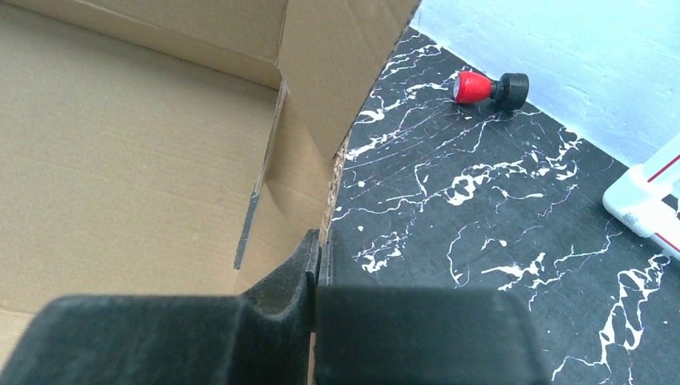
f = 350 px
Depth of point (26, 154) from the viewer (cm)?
Around 22cm.
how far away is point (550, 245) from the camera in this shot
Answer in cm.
About 31cm.
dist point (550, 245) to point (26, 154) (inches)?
Close to 16in.
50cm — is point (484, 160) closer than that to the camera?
Yes
